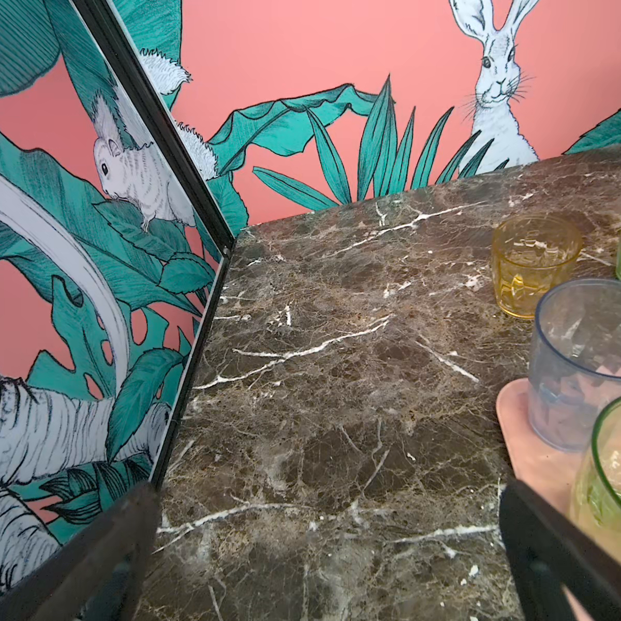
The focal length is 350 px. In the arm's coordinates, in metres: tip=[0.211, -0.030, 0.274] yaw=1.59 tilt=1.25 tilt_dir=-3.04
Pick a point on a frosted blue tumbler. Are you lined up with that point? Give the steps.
Frosted blue tumbler: pixel (609, 337)
Where the gripper would land if lowered vertically: (403, 612)
Error right in the picture ≈ 0.189 m
Error up in the picture ≈ 0.137 m
Picture right, in the arm's axes = (cos(yaw), sin(yaw)) = (cos(1.59), sin(1.59)) = (-0.019, 1.000)
Picture up, in the arm's axes = (-sin(yaw), cos(yaw)) = (-1.000, -0.019)
Move = error right * picture right + error up * picture up = 0.189 * (-0.019, 1.000) + 0.137 * (-1.000, -0.019) = (-0.141, 0.186) m
Goal = tip + move = (0.211, -0.030) + (-0.141, 0.186) = (0.070, 0.156) m
Distance to move = sqrt((-0.141)^2 + 0.186^2) = 0.233 m
Lined up (within 0.02 m)? 0.233 >= 0.02, so no
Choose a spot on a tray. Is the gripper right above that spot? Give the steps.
Tray: pixel (547, 464)
Where the gripper would land if lowered vertically: (403, 612)
Error right in the picture ≈ 0.145 m
Error up in the picture ≈ 0.090 m
Picture right, in the arm's axes = (cos(yaw), sin(yaw)) = (cos(1.59), sin(1.59)) = (-0.019, 1.000)
Picture up, in the arm's axes = (-sin(yaw), cos(yaw)) = (-1.000, -0.019)
Move = error right * picture right + error up * picture up = 0.145 * (-0.019, 1.000) + 0.090 * (-1.000, -0.019) = (-0.093, 0.143) m
Goal = tip + move = (0.211, -0.030) + (-0.093, 0.143) = (0.118, 0.113) m
Distance to move = sqrt((-0.093)^2 + 0.143^2) = 0.171 m
Lined up (within 0.02 m)? 0.171 >= 0.02, so no
